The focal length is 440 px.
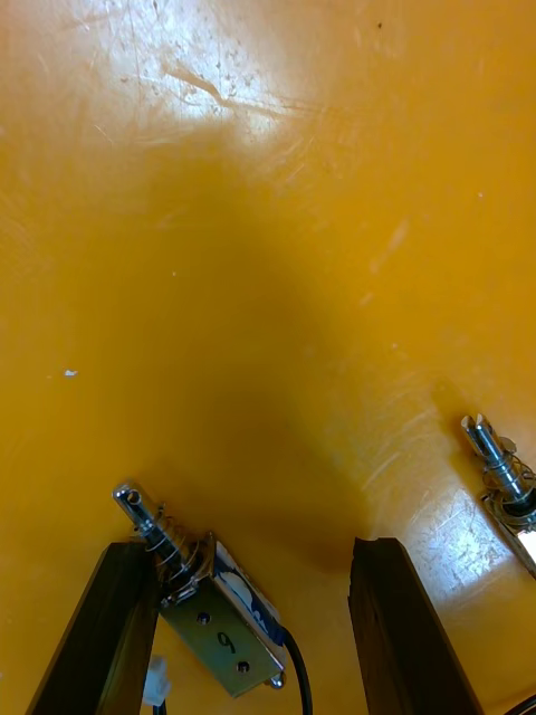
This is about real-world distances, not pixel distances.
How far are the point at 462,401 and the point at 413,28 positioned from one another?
0.074 meters

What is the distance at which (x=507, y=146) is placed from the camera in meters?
0.084

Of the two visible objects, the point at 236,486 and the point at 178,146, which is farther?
the point at 236,486

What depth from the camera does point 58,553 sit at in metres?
0.099

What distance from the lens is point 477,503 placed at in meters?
0.106

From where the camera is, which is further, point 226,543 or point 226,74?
point 226,543

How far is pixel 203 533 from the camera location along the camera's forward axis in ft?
0.332

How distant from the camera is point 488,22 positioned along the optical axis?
7.7 cm

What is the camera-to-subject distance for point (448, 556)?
110mm

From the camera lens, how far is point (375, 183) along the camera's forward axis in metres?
0.083

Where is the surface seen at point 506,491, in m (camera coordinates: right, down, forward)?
(0.056, 0.032, 0.097)

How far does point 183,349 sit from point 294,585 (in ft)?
0.218

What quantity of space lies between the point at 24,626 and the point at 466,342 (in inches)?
4.80

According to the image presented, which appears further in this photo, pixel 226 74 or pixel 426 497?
pixel 426 497

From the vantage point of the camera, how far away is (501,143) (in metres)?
0.083

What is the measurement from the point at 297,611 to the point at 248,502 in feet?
0.117

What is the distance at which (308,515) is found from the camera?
10.3 cm

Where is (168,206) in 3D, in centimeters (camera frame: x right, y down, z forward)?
(-1.7, -2.6, 8.1)

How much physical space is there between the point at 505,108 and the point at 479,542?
0.099 metres

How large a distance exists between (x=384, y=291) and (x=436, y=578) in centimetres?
7.7

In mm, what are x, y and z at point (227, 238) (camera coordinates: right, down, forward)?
(-6, -21, 84)
